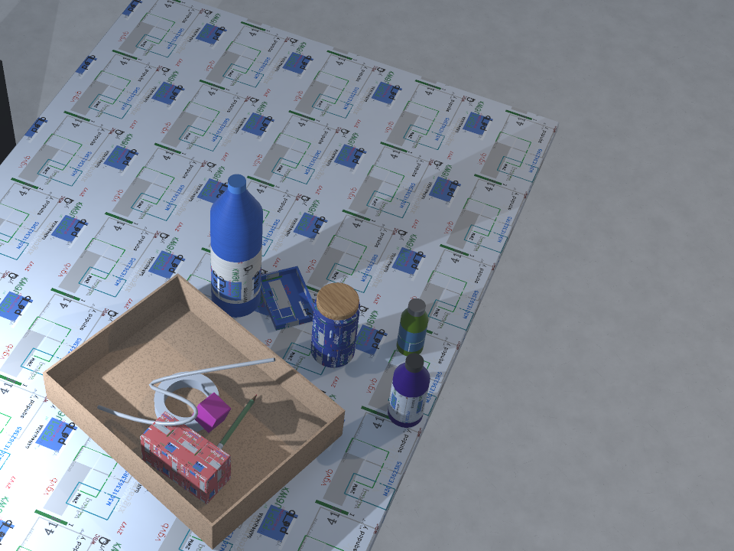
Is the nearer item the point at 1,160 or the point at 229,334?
the point at 229,334

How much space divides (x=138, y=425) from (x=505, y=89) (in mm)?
2215

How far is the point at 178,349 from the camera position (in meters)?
2.406

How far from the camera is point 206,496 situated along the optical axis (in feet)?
7.222

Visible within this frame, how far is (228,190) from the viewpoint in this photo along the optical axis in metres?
2.254

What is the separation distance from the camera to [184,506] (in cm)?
215.3

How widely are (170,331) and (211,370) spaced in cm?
21.1

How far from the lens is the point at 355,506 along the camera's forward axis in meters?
2.243

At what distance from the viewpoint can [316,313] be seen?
2.315m

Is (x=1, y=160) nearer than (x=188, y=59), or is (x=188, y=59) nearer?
(x=188, y=59)

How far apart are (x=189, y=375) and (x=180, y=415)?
9.7 centimetres

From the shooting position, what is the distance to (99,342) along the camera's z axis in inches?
92.20

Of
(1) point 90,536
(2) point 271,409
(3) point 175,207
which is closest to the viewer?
(1) point 90,536

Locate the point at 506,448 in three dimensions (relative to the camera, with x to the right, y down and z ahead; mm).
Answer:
(343, 426, 3403)

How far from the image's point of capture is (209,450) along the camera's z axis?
7.219 ft

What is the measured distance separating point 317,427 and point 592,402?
135.2cm

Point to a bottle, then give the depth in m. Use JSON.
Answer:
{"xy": [409, 392], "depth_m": 2.263}

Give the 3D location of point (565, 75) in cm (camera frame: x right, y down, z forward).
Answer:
(61.1, -61.6, 426.4)
